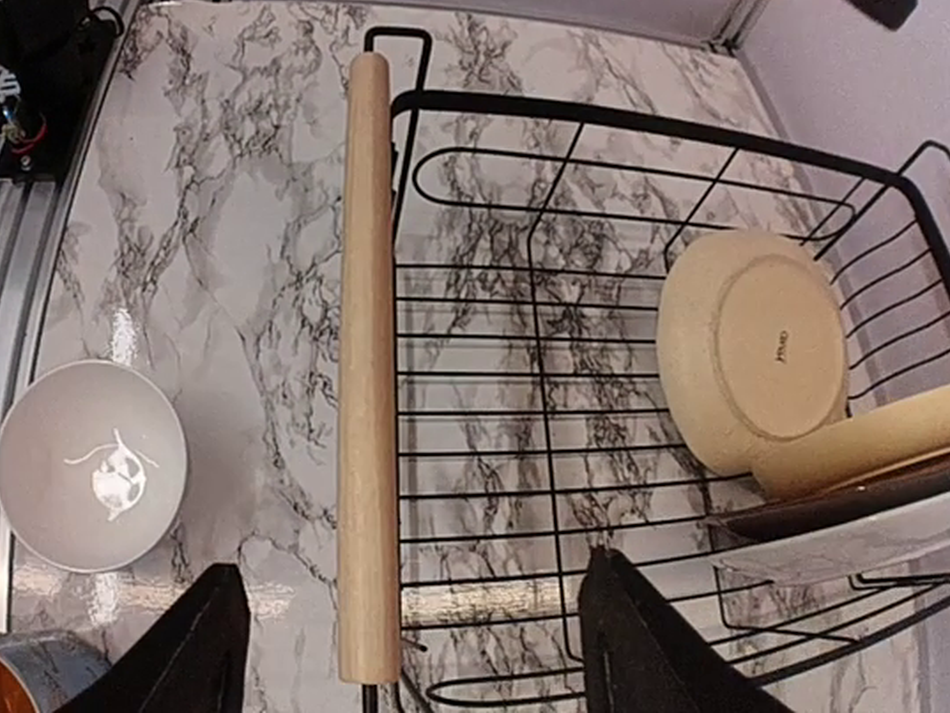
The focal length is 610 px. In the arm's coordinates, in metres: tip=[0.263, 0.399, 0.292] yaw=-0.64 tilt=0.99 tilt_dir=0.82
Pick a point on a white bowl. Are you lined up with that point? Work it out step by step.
White bowl: pixel (91, 460)
Where the gripper would land if lowered straight down: (369, 594)
Error right in the picture ~ -0.158 m
Error up in the picture ~ 0.072 m
Picture right, in the arm's axes = (cos(yaw), sin(yaw)) = (cos(-0.64), sin(-0.64)) = (0.802, -0.597)
Picture up, in the arm's axes = (-sin(yaw), cos(yaw)) = (0.597, 0.802)
Move = error right * picture right + error up * picture up = -0.158 * (0.802, -0.597) + 0.072 * (0.597, 0.802) = (-0.084, 0.152) m
New position = tip + move = (0.263, 0.399) + (-0.084, 0.152) = (0.179, 0.551) m
Length of the move = sqrt((-0.084)**2 + 0.152**2) = 0.174 m
Lined up (within 0.02 m)? 0.174 >= 0.02, so no
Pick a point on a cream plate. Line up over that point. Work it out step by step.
Cream plate: pixel (901, 535)
Where the gripper would land if lowered straight down: (369, 594)
Error right in the picture ~ 0.253 m
Error up in the picture ~ -0.005 m (measured in the arm's xy plane; from this camera angle, the point appears above the landing spot)
Picture right, in the arm's axes = (cos(yaw), sin(yaw)) = (cos(-0.64), sin(-0.64)) = (0.802, -0.597)
Picture up, in the arm's axes = (-sin(yaw), cos(yaw)) = (0.597, 0.802)
Move = error right * picture right + error up * picture up = 0.253 * (0.802, -0.597) + (-0.005) * (0.597, 0.802) = (0.200, -0.155) m
New position = tip + move = (0.263, 0.399) + (0.200, -0.155) = (0.463, 0.244) m
Length of the move = sqrt(0.200**2 + (-0.155)**2) = 0.253 m
Lined up to begin with (within 0.02 m)? 0.253 >= 0.02, so no
